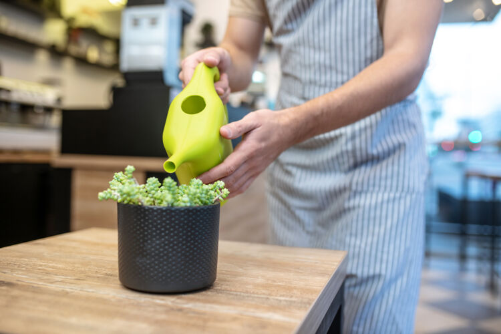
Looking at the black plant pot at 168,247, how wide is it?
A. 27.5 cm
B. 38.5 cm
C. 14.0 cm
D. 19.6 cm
C
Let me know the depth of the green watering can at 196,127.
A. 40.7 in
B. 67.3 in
A
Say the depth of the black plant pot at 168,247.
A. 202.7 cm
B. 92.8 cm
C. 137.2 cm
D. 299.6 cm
B
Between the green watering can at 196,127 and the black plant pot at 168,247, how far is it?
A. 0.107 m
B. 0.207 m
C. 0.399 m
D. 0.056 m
B
